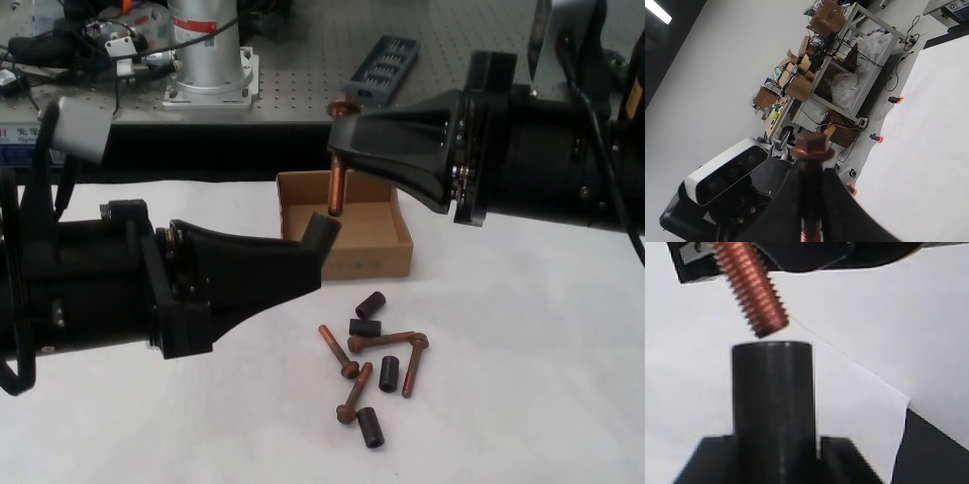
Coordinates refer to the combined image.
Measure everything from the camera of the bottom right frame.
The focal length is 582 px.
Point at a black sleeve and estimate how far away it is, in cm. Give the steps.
Location: (774, 421)
Opposite edges: (734, 428), (814, 425)
Size in pixels = sqrt((814 - 734)^2 + (428 - 425)^2) = 80 px
Actual size: about 1.7 cm
Depth = focal length * actual size / size in pixels = 582 * 1.7 / 80 = 12.4 cm
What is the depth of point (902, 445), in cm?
72.2
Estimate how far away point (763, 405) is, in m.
0.119
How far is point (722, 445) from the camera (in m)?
0.109
